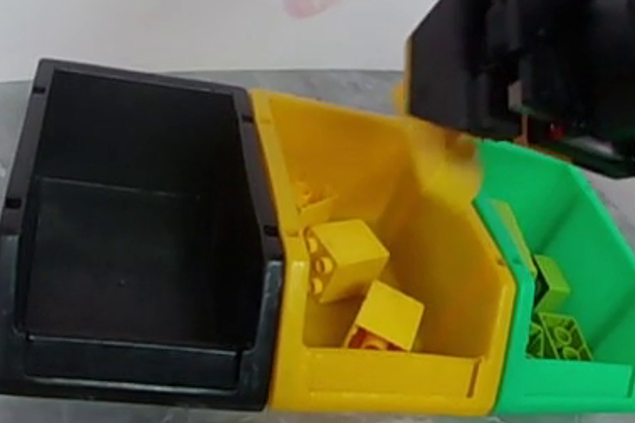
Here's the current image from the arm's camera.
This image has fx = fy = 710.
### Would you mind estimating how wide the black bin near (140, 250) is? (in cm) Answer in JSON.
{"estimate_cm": 11.8}

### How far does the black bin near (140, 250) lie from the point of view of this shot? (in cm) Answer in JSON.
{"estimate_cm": 39.1}

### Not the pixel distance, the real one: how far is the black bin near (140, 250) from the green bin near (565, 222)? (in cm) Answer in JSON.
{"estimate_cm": 28.3}

